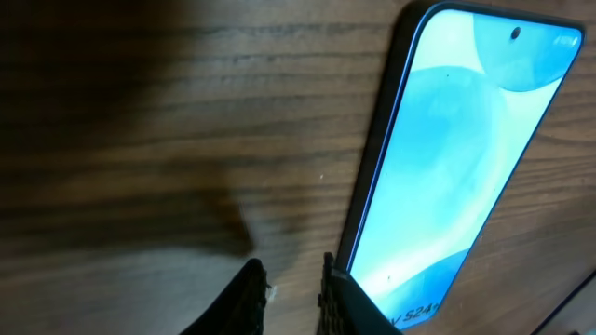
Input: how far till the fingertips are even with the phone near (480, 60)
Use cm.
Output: 2.2 cm
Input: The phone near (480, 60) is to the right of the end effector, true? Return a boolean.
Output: true
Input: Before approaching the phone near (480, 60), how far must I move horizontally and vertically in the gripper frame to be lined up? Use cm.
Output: 5.4 cm right, then 6.2 cm up
